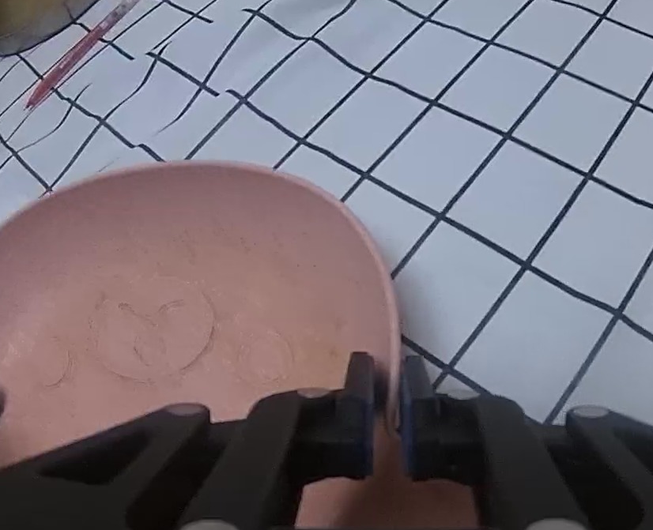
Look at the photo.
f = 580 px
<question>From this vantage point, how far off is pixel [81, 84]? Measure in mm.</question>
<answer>334 millimeters</answer>
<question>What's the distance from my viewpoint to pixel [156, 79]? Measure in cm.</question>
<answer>30.7 centimeters</answer>
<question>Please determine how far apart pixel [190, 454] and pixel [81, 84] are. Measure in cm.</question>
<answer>31.4 centimeters</answer>
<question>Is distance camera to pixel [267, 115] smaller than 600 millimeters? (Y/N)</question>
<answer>Y</answer>
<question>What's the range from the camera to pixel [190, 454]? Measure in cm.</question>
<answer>8.5 centimeters</answer>
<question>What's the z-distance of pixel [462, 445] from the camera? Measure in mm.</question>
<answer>94 millimeters</answer>
